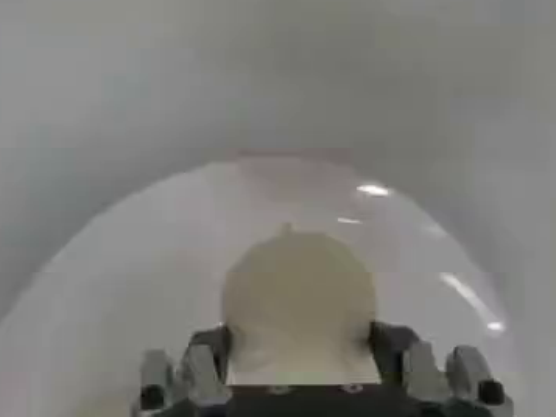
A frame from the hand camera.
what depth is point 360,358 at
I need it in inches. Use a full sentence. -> From where the picture was taken, point 360,358 is about 7.2 in away.
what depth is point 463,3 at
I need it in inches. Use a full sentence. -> From where the picture was taken, point 463,3 is about 12.9 in away.
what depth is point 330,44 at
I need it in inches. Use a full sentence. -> From where the picture was taken, point 330,44 is about 12.0 in away.
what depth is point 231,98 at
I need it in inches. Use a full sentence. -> From where the picture was taken, point 231,98 is about 11.4 in away.
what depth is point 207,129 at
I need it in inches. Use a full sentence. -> From where the picture was taken, point 207,129 is about 11.2 in away.
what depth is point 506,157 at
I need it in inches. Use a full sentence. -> From where the picture was taken, point 506,157 is about 13.0 in away.
